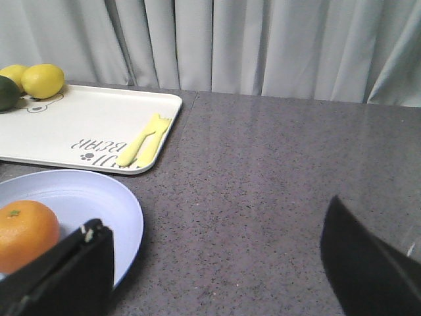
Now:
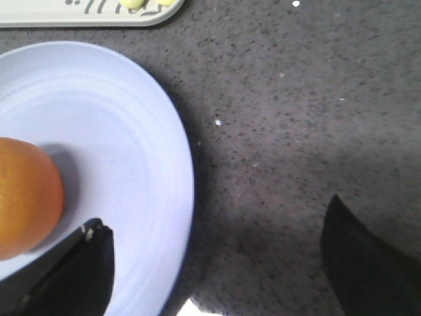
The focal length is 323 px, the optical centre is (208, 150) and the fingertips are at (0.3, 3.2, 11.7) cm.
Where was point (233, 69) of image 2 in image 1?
[172, 199]
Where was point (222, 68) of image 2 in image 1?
[166, 198]
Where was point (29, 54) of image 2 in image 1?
[55, 175]
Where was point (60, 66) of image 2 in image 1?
[73, 183]
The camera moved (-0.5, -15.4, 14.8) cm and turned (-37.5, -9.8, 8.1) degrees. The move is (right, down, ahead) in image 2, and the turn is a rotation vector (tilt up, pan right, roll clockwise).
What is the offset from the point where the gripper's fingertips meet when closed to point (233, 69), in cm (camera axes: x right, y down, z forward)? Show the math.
Same point in image 1: (172, 199)
Lens distortion: small
Corrected for the turn = (172, 199) rotated by (37.5, 9.8, -8.1) degrees = (220, -26)
Parallax in y = -26 - 69 = -95 px
Pixels from centre = -26 - 150 = -176 px
Depth = (focal length × move down - pixels from centre × move ahead) / parallax = (323 × (-15.4) - (-176) × 14.8) / (-95) = (-4974.2 - (-2604.8)) / (-95) = -2369.4 / (-95) = 24.9 cm
Right of the camera = (x - centre x) × depth / focal length = (233 - 208) × 24.9 / 323 = 1.9 cm
Down from the camera = (y - centre y) × depth / focal length = (69 - 150) × 24.9 / 323 = -6.2 cm
Offset = (right, down, depth) - fingertips = (1.9, -6.2, 24.9) - (0.3, 3.2, 11.7) = (1.6, -9.4, 13.2) cm
Would closing now pinch that exact spot? no
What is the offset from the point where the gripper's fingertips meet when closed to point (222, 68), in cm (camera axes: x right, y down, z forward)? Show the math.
Same point in image 1: (166, 198)
Lens distortion: small
Corrected for the turn = (166, 198) rotated by (37.5, 9.8, -8.1) degrees = (213, -26)
Parallax in y = -26 - 68 = -94 px
Pixels from centre = -26 - 150 = -176 px
Depth = (focal length × move down - pixels from centre × move ahead) / parallax = (323 × (-15.4) - (-176) × 14.8) / (-94) = (-4974.2 - (-2604.8)) / (-94) = -2369.4 / (-94) = 25.2 cm
Right of the camera = (x - centre x) × depth / focal length = (222 - 208) × 25.2 / 323 = 1.1 cm
Down from the camera = (y - centre y) × depth / focal length = (68 - 150) × 25.2 / 323 = -6.4 cm
Offset = (right, down, depth) - fingertips = (1.1, -6.4, 25.2) - (0.3, 3.2, 11.7) = (0.8, -9.6, 13.5) cm
Would closing now pinch that exact spot? no
